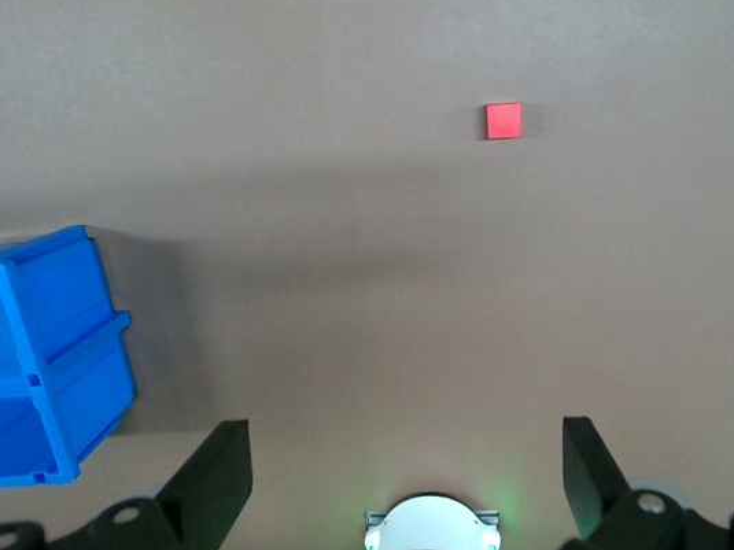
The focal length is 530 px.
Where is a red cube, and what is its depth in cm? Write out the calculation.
Position in the image: (505, 121)
Edges: (484, 121), (522, 121)
Size in the image = 522 - 484 = 38 px
True size ~ 3.9 cm
Distance = focal length * true size / size in the image = 530 * 3.9 / 38 = 54.4 cm
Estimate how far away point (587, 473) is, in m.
0.12
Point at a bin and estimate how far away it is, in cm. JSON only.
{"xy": [62, 357], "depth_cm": 55.3}
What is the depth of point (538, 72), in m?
0.57
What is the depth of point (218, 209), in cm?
62.6
